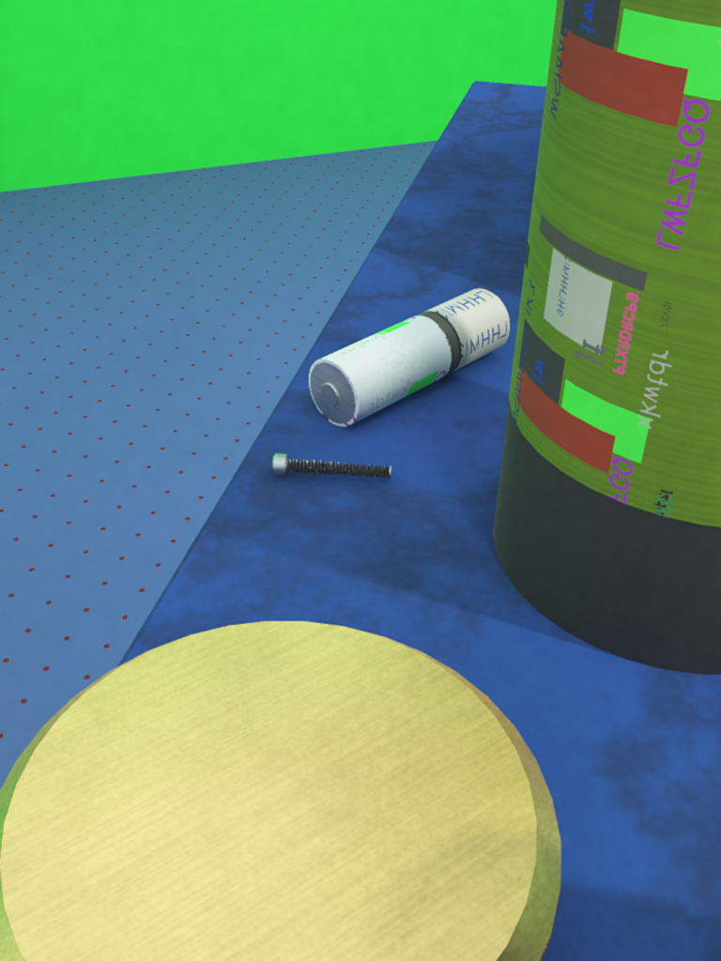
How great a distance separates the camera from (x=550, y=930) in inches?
5.38

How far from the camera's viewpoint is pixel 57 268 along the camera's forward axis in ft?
7.21

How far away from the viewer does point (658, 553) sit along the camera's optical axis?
0.20 m

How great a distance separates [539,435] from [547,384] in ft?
0.04

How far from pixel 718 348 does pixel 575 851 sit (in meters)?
0.09

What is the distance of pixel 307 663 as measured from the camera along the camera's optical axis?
0.17 meters

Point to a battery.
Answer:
[407,357]

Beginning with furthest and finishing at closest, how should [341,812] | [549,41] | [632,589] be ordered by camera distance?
[549,41], [632,589], [341,812]

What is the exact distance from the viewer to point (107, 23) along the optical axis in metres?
2.46

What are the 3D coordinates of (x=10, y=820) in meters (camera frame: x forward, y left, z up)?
(0.145, 0.050, -0.049)

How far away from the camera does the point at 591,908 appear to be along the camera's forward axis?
0.568 ft

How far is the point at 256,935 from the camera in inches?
5.17

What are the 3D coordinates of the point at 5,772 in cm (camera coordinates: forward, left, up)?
(111.0, 39.2, -32.2)

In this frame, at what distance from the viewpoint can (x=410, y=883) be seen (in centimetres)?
13.8

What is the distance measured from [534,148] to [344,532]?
330 mm

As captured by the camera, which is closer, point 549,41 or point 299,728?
point 299,728

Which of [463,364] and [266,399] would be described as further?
[266,399]

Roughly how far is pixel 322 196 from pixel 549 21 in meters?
0.95
